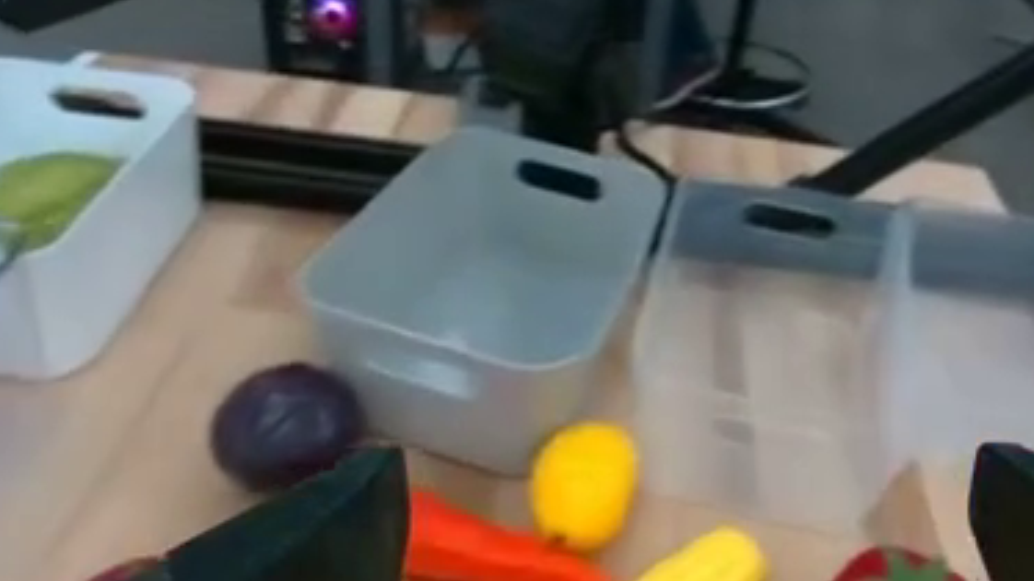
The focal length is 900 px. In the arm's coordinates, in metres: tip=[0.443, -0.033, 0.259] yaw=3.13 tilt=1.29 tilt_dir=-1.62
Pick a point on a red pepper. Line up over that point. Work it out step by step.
Red pepper: pixel (468, 551)
Where the gripper would land: below the image
Gap right in the image: about -0.040 m
Gap up in the image: about 0.175 m
Image right, in the arm's axes = (cos(yaw), sin(yaw)) = (cos(3.13), sin(3.13)) = (-1.000, 0.012)
Image up, in the arm's axes = (-sin(yaw), cos(yaw)) = (-0.012, -1.000)
Move = gap right * image right + gap up * image up = -0.040 * (-1.000, 0.012) + 0.175 * (-0.012, -1.000) = (0.038, -0.175) m
Goal = tip + move = (0.443, -0.033) + (0.038, -0.175) = (0.481, -0.208) m
Length of the move = sqrt(0.038^2 + (-0.175)^2) = 0.179 m
Lined up already (within 0.02 m)? 0.179 >= 0.02, so no
